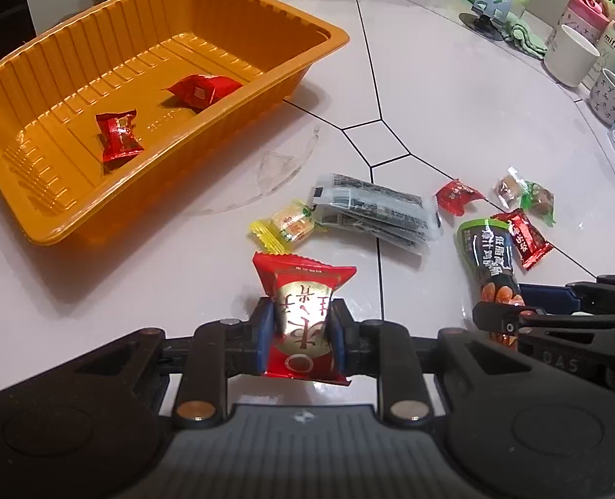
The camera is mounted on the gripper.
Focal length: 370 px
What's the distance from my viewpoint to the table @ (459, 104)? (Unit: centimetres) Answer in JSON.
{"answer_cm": 35.5}
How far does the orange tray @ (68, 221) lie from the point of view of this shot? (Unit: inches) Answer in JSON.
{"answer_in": 5.8}
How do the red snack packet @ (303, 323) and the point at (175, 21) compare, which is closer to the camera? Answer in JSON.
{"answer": "red snack packet @ (303, 323)"}
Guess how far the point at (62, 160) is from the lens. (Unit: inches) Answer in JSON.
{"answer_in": 9.3}
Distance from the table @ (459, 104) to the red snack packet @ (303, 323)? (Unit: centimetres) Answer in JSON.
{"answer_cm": 32.6}
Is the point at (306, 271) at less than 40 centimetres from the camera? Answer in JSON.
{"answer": true}
